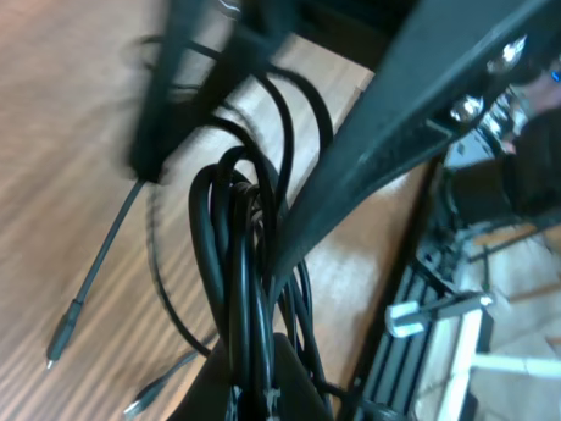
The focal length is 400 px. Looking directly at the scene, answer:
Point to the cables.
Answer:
(237, 255)

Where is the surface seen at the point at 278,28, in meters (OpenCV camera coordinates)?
(-0.001, -0.055, 0.119)

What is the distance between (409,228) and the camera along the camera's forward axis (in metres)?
0.407

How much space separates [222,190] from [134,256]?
7.41 inches

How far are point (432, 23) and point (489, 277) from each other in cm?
214.6

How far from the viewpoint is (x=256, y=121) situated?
1.080ft

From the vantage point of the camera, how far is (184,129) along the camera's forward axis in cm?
10.9

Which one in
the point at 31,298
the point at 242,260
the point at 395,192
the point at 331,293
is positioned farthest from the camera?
the point at 395,192

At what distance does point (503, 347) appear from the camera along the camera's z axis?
6.200 ft

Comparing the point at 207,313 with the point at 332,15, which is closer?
the point at 332,15

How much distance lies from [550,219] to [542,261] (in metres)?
2.267

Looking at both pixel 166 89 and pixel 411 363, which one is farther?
pixel 411 363

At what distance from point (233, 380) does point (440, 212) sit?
367mm

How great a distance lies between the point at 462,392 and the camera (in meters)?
1.653

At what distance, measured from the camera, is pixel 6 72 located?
23.1 centimetres

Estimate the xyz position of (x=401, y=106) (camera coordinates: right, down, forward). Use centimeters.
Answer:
(2.2, -1.9, 7.3)

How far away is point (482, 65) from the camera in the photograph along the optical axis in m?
0.073

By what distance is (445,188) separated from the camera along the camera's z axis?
0.405m
